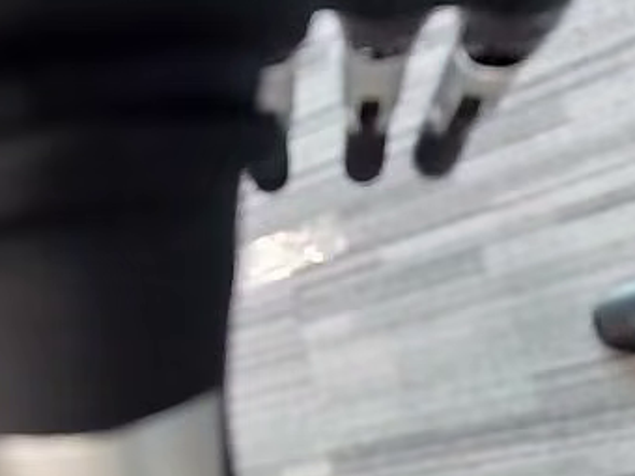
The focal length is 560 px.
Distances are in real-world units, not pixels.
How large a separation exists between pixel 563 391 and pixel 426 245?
0.194 metres

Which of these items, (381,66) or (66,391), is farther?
(381,66)

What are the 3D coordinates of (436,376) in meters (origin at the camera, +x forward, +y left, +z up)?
(0.574, -0.121, -0.142)

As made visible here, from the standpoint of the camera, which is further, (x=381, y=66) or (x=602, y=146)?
(x=602, y=146)

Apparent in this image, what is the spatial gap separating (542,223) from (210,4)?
0.581 m

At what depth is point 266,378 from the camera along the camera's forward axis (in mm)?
634

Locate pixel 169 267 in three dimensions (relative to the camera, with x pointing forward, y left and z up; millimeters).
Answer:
(48, 13, -3)

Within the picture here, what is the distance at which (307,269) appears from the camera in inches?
25.79

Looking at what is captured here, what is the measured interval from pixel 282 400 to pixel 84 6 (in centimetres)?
61.4

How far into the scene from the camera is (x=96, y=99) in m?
0.043

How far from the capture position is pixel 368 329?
23.99 inches

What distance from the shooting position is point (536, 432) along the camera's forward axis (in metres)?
0.532

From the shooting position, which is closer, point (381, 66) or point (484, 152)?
point (381, 66)

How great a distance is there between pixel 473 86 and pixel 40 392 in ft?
0.468

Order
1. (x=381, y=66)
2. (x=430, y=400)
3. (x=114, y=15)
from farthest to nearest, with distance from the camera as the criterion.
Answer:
(x=430, y=400)
(x=381, y=66)
(x=114, y=15)

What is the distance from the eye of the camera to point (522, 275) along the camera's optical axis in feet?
1.882

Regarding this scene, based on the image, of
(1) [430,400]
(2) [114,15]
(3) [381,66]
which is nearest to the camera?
(2) [114,15]

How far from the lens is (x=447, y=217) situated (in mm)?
615

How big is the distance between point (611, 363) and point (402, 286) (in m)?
0.206

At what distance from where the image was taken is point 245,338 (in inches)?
25.87

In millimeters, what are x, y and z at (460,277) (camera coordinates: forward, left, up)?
(593, -146, -42)

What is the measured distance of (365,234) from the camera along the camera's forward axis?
2.108 feet

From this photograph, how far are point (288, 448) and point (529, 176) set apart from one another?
0.382 meters
